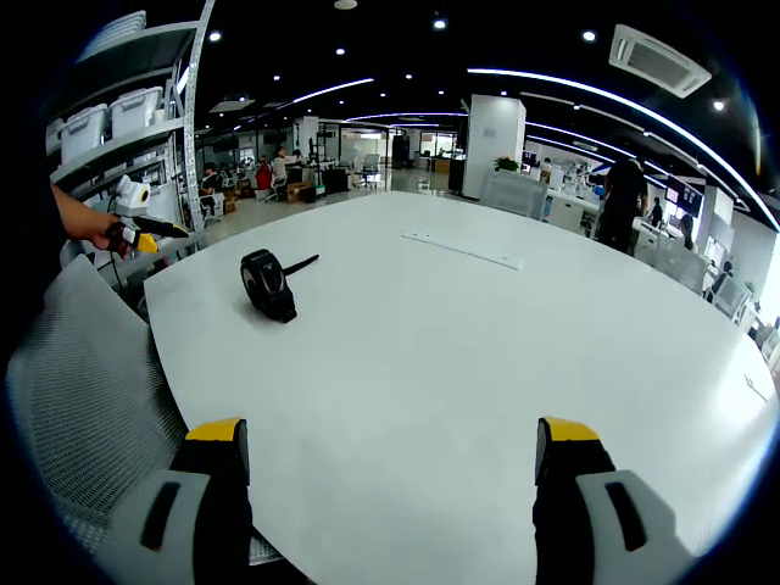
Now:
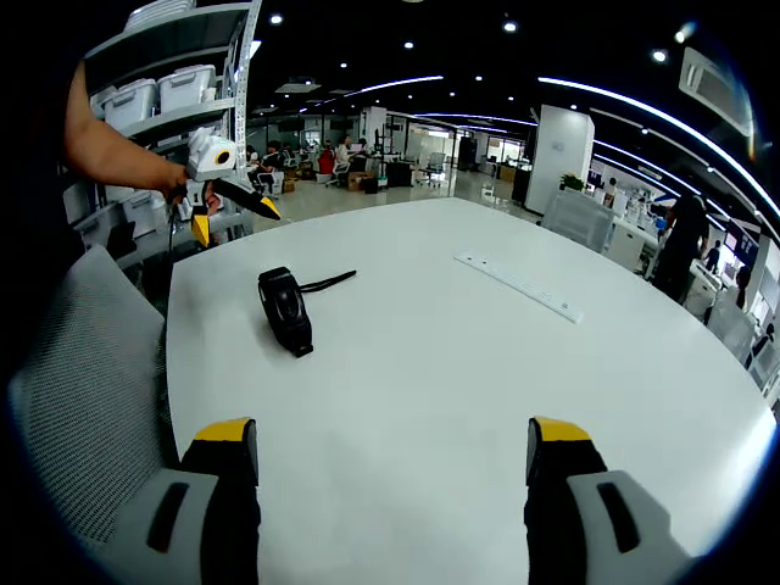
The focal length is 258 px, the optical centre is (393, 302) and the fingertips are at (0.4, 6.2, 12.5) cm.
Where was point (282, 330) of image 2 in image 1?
[267, 302]
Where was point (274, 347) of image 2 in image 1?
[260, 320]
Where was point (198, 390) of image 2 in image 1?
[194, 369]
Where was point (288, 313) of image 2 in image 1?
[273, 283]
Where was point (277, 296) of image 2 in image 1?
[262, 270]
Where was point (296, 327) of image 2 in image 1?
[280, 296]
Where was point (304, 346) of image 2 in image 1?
[290, 311]
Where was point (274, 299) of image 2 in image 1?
[260, 273]
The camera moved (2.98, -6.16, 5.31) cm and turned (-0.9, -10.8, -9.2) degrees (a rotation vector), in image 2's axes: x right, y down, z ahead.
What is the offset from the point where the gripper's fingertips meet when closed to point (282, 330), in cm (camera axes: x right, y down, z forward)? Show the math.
In image 1: (267, 302)
Lens distortion: too large to triangulate
Depth ≈ 28.2 cm
Right of the camera ≈ -13.1 cm
Down from the camera ≈ 3.3 cm
Offset = (right, down, depth) − fingertips = (-13.1, 3.3, 28.2) − (0.4, 6.2, 12.5) = (-13.5, -2.9, 15.7) cm
Would the fingertips close on that exact spot? no
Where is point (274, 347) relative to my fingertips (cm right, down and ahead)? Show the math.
In image 1: (260, 320)
Lens distortion: too large to triangulate
Depth ≈ 30.1 cm
Right of the camera ≈ -15.2 cm
Down from the camera ≈ 5.8 cm
Offset = (right, down, depth) − fingertips = (-15.2, 5.8, 30.1) − (0.4, 6.2, 12.5) = (-15.6, -0.4, 17.6) cm
Would the fingertips close on that exact spot? no
